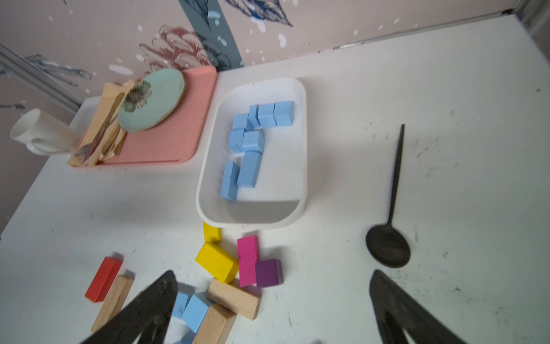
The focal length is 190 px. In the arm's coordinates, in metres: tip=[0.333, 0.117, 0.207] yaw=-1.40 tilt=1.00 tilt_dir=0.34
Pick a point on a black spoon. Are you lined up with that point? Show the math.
Black spoon: pixel (388, 247)
Going straight down, the gripper lands at: (310, 285)
Offset right in the picture ≈ 0.100 m
Offset up in the picture ≈ 0.038 m
Picture right, in the arm's axes = (cos(yaw), sin(yaw)) = (cos(-1.40), sin(-1.40)) = (0.170, -0.985)
Picture up, in the arm's axes = (-sin(yaw), cos(yaw)) = (0.985, 0.170)
Move = offset right × picture right + offset up × picture up = 0.100 × (0.170, -0.985) + 0.038 × (0.985, 0.170) = (0.054, -0.092) m
Target = tip + move = (0.333, 0.117) + (0.054, -0.092) = (0.387, 0.025) m
Length of the move = √(0.054² + (-0.092)²) = 0.107 m
Lined up (within 0.02 m)? 0.107 ≥ 0.02, so no
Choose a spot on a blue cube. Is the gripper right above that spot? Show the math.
Blue cube: pixel (283, 112)
Going straight down, the gripper lands at: (310, 285)
Offset right in the picture ≈ -0.023 m
Offset up in the picture ≈ 0.253 m
Picture right, in the arm's axes = (cos(yaw), sin(yaw)) = (cos(-1.40), sin(-1.40)) = (0.170, -0.985)
Picture up, in the arm's axes = (-sin(yaw), cos(yaw)) = (0.985, 0.170)
Move = offset right × picture right + offset up × picture up = -0.023 × (0.170, -0.985) + 0.253 × (0.985, 0.170) = (0.245, 0.066) m
Target = tip + move = (0.333, 0.117) + (0.245, 0.066) = (0.578, 0.183) m
Length of the move = √(0.245² + 0.066²) = 0.254 m
Lined up (within 0.02 m)? 0.254 ≥ 0.02, so no
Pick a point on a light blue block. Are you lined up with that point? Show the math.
Light blue block: pixel (253, 156)
Going straight down, the gripper lands at: (310, 285)
Offset right in the picture ≈ -0.085 m
Offset up in the picture ≈ 0.186 m
Picture right, in the arm's axes = (cos(yaw), sin(yaw)) = (cos(-1.40), sin(-1.40)) = (0.170, -0.985)
Picture up, in the arm's axes = (-sin(yaw), cos(yaw)) = (0.985, 0.170)
Move = offset right × picture right + offset up × picture up = -0.085 × (0.170, -0.985) + 0.186 × (0.985, 0.170) = (0.169, 0.115) m
Target = tip + move = (0.333, 0.117) + (0.169, 0.115) = (0.502, 0.232) m
Length of the move = √(0.169² + 0.115²) = 0.204 m
Lined up (within 0.02 m)? 0.204 ≥ 0.02, so no
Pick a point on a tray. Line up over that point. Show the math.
Tray: pixel (167, 144)
Going straight down, the gripper lands at: (310, 285)
Offset right in the picture ≈ -0.302 m
Offset up in the picture ≈ 0.260 m
Picture right, in the arm's axes = (cos(yaw), sin(yaw)) = (cos(-1.40), sin(-1.40)) = (0.170, -0.985)
Picture up, in the arm's axes = (-sin(yaw), cos(yaw)) = (0.985, 0.170)
Move = offset right × picture right + offset up × picture up = -0.302 × (0.170, -0.985) + 0.260 × (0.985, 0.170) = (0.205, 0.342) m
Target = tip + move = (0.333, 0.117) + (0.205, 0.342) = (0.538, 0.459) m
Length of the move = √(0.205² + 0.342²) = 0.399 m
Lined up already (within 0.02 m)? 0.399 ≥ 0.02, so no
